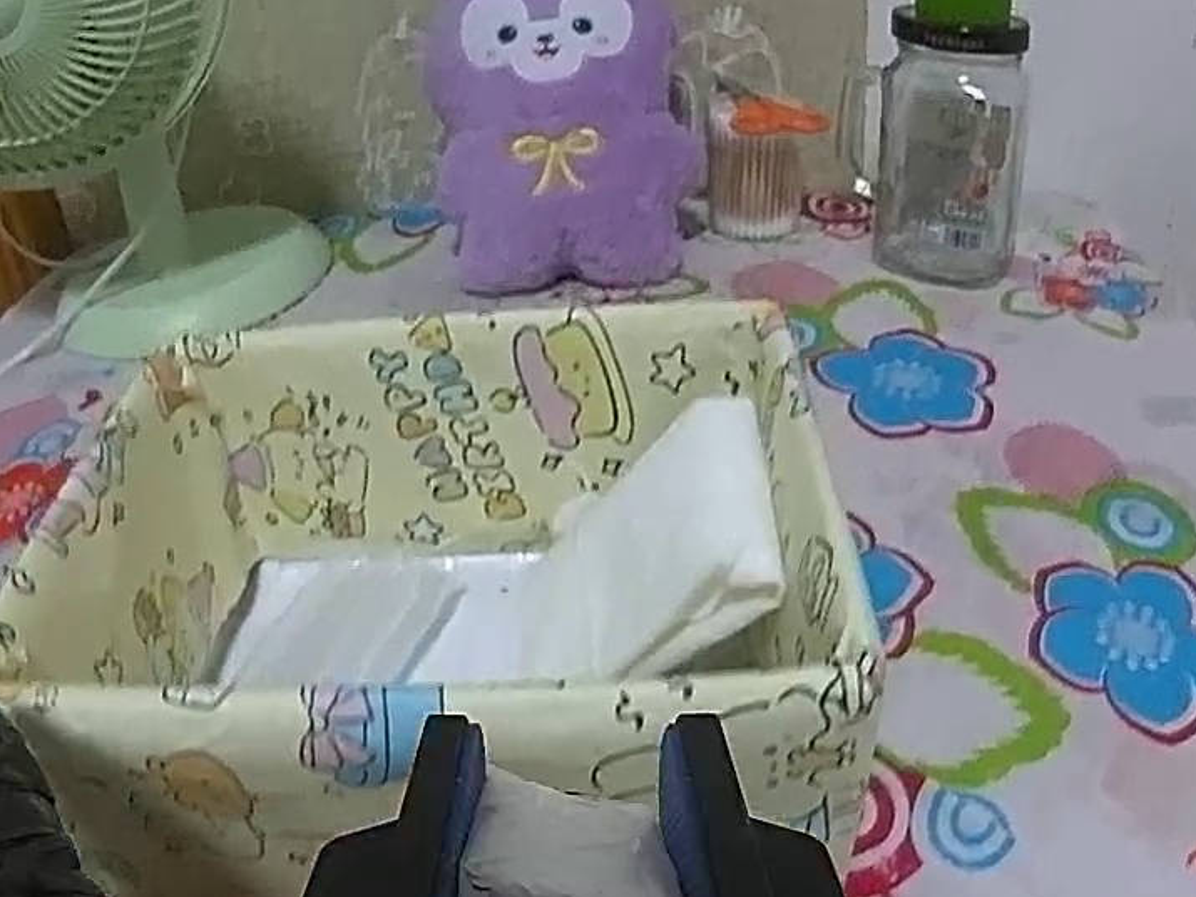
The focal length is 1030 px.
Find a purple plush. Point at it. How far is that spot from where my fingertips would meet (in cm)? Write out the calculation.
Where the fingertips would meet: at (575, 770), depth ≈ 12.9 cm
Purple plush: at (571, 168), depth ≈ 50.6 cm
Forward = object depth - fingertip depth = 50.6 - 12.9 = 37.7 cm
Right of the fingertips ≈ 0.1 cm
Down from the fingertips ≈ -19.8 cm
Total distance = √(forward² + right² + down²) = √(37.7² + 0.1² + (-19.8)²) = 42.6 cm
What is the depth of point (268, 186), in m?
0.662
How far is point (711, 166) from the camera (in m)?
0.561
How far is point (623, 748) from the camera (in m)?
0.186
